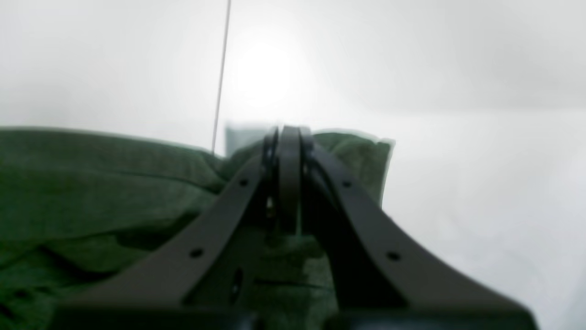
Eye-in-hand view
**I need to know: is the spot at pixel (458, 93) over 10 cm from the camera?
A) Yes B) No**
A

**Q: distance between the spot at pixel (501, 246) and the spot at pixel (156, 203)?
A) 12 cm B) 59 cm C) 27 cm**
C

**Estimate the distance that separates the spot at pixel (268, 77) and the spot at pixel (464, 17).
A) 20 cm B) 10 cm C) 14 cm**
C

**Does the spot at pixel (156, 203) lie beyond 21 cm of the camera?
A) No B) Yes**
A

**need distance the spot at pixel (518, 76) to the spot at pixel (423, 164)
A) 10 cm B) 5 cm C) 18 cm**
A

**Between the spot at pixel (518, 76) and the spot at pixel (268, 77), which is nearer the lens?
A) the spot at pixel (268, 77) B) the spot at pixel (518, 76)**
A

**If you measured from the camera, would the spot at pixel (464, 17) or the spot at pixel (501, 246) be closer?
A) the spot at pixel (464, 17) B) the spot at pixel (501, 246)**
A

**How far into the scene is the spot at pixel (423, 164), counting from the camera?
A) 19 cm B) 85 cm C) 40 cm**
A

